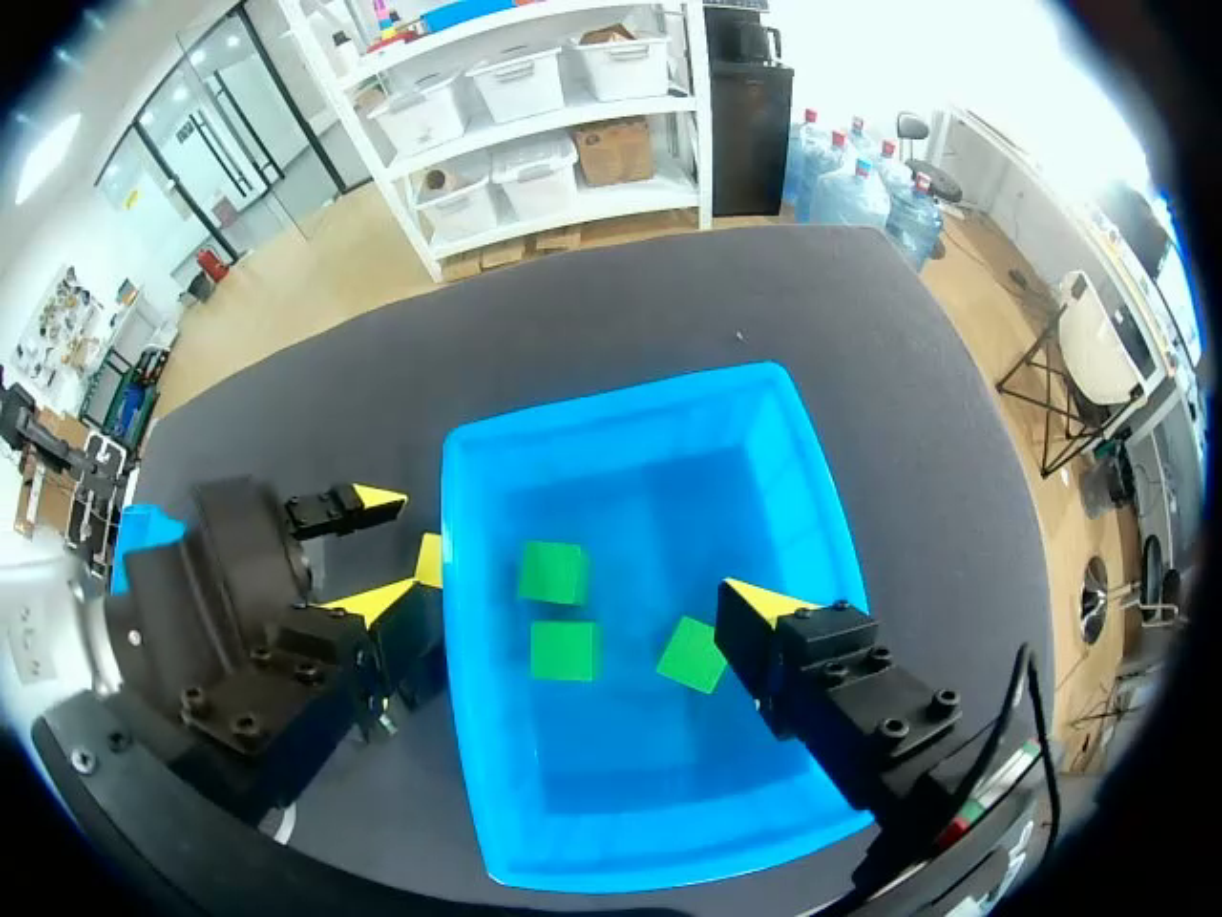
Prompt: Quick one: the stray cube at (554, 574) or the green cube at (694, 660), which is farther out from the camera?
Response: The stray cube

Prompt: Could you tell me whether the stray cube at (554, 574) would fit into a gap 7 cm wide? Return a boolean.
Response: True

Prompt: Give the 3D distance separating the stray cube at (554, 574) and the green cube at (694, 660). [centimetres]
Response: 8 cm

